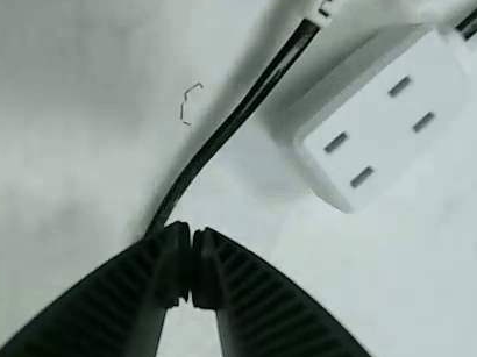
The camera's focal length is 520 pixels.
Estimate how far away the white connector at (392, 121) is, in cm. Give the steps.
Physical size ~ 3.1 cm
Edges: (342, 64), (420, 153)
Size in pixels = sqrt((420 - 342)**2 + (153 - 64)**2) = 118 px
Depth = focal length * physical size / size in pixels = 520 * 3.1 / 118 = 13.7 cm
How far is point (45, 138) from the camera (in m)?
0.150
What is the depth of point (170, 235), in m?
0.119
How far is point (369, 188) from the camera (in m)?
0.133
